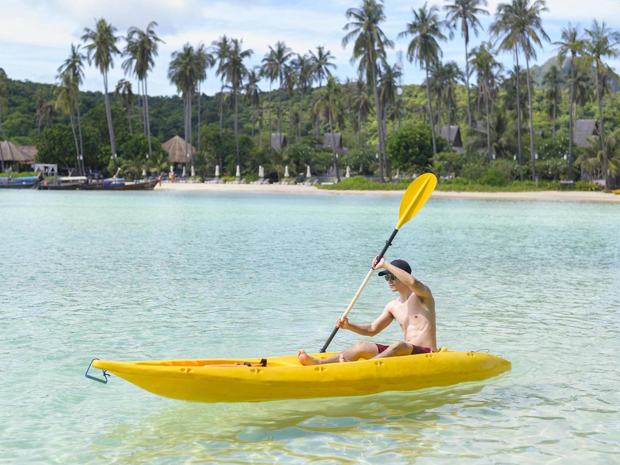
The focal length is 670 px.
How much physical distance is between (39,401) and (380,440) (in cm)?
309

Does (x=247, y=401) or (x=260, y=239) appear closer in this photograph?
(x=247, y=401)

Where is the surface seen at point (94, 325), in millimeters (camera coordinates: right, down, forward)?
(-2812, 1215, 8823)

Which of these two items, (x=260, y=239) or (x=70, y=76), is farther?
(x=70, y=76)

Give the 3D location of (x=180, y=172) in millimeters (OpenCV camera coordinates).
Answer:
(-14227, -6670, 74551)

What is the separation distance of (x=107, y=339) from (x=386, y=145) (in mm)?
52590

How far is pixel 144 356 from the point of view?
24.6 feet

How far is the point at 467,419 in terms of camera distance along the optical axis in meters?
5.64

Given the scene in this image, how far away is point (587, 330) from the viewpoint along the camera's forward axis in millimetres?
8676

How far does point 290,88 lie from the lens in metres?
71.3

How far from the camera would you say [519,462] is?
15.8 feet

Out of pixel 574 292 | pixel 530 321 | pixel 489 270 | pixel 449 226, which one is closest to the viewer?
pixel 530 321

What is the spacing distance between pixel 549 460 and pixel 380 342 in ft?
11.7

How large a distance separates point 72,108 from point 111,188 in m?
13.3

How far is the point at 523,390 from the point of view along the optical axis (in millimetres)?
6402

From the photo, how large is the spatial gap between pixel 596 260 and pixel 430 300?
35.9 feet

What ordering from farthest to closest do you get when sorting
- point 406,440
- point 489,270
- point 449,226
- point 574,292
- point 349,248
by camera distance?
point 449,226, point 349,248, point 489,270, point 574,292, point 406,440

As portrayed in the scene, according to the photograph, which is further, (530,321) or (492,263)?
(492,263)

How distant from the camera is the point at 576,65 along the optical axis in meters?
52.0

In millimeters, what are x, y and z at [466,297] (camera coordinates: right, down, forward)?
(2555, 1057, 10978)

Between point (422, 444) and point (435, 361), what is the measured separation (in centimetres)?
94

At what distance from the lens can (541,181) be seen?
48.0m

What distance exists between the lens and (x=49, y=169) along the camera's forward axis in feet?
222
